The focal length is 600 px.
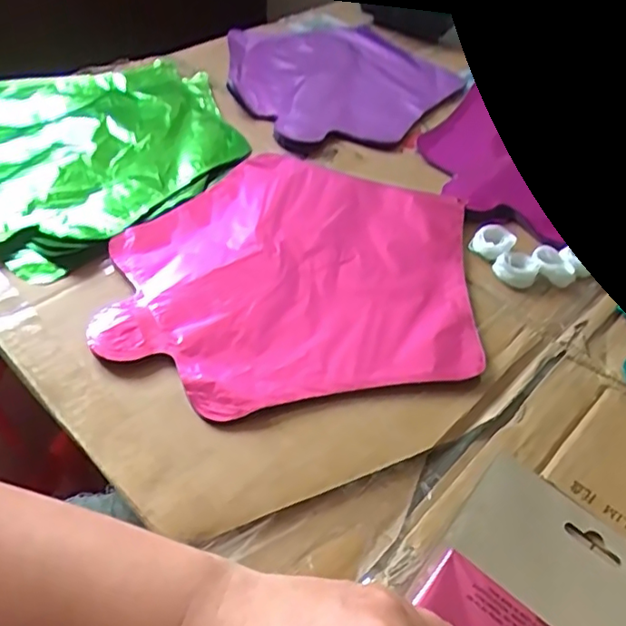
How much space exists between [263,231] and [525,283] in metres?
0.185

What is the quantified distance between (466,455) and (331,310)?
0.119 m

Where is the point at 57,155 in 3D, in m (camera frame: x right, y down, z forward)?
(-0.210, -0.129, 0.491)

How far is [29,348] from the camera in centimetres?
35.3

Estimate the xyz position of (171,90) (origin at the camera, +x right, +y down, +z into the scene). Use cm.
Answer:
(-14.1, -22.0, 59.1)

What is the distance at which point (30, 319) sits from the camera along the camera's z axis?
369mm

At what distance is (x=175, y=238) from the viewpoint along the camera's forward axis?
0.414 metres

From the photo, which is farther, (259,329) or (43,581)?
(259,329)

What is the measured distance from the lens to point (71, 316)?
36.9 cm

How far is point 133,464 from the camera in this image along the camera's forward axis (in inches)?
11.70

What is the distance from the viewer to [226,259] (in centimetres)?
40.1

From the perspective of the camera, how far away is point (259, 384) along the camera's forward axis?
0.334 metres

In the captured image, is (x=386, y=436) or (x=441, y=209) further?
(x=441, y=209)

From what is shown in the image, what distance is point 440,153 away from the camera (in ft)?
1.697

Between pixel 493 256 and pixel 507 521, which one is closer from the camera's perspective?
pixel 507 521

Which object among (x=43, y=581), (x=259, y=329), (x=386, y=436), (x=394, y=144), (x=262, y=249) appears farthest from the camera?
(x=394, y=144)

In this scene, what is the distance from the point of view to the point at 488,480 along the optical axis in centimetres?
30.1

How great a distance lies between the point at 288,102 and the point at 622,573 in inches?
18.49

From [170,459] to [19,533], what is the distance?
0.087 meters

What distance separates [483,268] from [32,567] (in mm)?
325

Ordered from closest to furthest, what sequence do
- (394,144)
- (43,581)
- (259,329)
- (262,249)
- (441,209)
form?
(43,581) → (259,329) → (262,249) → (441,209) → (394,144)

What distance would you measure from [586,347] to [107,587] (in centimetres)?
30.2

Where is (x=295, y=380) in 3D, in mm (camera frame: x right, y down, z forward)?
(-10, 38, 336)
